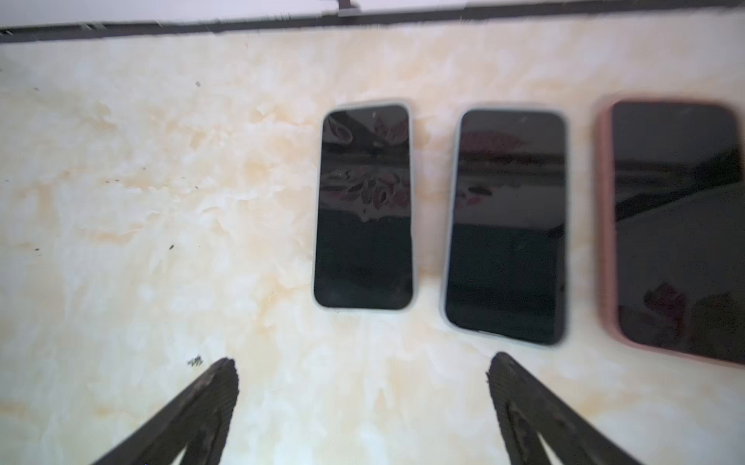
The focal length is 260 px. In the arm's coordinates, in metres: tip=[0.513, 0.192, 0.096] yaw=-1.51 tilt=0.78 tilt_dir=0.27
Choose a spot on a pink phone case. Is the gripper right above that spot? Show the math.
Pink phone case: pixel (604, 225)
Where the gripper would land: (384, 339)
Error right in the picture ≈ 0.141 m
Error up in the picture ≈ 0.066 m
Picture right, in the arm's axes = (cos(yaw), sin(yaw)) = (cos(-1.51), sin(-1.51)) = (0.061, -0.998)
Picture up, in the arm's axes = (-sin(yaw), cos(yaw)) = (0.998, 0.061)
Move = error right × picture right + error up × picture up = 0.141 × (0.061, -0.998) + 0.066 × (0.998, 0.061) = (0.074, -0.137) m
New position = tip + move = (0.513, 0.192) + (0.074, -0.137) = (0.587, 0.055) m
Distance to move = √(0.074² + (-0.137)²) = 0.156 m
Lined up (within 0.02 m)? 0.156 ≥ 0.02, so no
